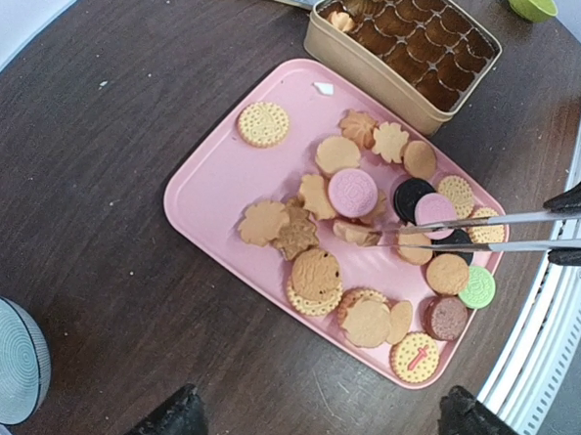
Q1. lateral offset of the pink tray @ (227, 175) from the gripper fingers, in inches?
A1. 3.4 in to the left.

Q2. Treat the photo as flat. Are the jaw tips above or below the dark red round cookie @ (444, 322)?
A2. Below.

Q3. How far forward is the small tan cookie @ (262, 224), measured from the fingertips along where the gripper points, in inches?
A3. 7.3 in.

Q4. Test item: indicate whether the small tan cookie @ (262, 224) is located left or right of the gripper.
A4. Left.

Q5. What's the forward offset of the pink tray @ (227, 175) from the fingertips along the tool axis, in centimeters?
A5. 21.8 cm.

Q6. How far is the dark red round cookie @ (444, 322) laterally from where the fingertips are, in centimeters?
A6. 11.3 cm to the right.

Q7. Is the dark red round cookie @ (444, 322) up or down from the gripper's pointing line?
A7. Down.

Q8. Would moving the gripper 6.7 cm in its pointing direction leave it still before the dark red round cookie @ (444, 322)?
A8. Yes.

